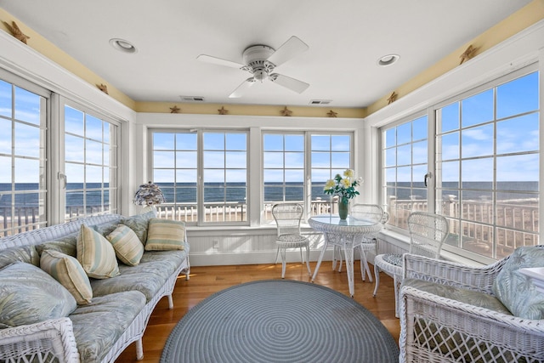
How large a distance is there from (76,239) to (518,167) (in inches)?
141

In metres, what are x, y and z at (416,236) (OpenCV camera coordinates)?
(1.51, 0.58, 2.44)

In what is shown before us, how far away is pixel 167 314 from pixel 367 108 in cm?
379

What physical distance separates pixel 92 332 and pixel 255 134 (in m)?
2.89

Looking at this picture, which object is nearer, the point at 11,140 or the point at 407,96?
the point at 11,140

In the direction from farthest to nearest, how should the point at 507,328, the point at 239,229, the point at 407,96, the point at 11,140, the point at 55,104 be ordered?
the point at 239,229, the point at 407,96, the point at 55,104, the point at 11,140, the point at 507,328

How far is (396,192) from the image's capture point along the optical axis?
3.29 metres

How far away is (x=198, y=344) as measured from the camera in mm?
1777

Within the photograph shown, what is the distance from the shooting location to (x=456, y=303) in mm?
1120

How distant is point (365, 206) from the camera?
346 centimetres

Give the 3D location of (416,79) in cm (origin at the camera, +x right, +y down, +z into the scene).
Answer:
(163, -115, 262)

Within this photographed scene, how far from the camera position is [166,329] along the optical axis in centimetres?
197

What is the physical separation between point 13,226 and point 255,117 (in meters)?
2.80

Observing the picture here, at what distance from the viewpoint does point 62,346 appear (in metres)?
1.00

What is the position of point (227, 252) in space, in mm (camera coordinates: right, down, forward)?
(-662, 1060, 3451)

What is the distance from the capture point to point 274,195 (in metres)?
3.76

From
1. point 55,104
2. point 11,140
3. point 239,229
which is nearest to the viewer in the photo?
point 11,140

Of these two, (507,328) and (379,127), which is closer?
(507,328)

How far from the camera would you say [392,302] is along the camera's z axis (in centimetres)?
240

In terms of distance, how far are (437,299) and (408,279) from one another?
65 cm

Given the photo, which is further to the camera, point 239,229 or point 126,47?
point 239,229

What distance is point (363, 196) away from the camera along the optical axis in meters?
3.73

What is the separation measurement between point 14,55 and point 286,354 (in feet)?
9.54
